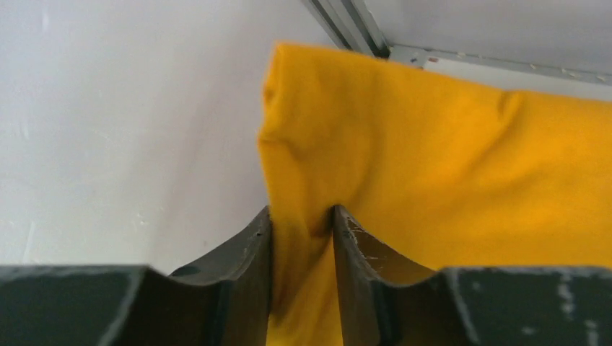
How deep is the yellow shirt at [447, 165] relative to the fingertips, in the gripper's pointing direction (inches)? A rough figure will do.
2 in
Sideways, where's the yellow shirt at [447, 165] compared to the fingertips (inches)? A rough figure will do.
4 in to the right
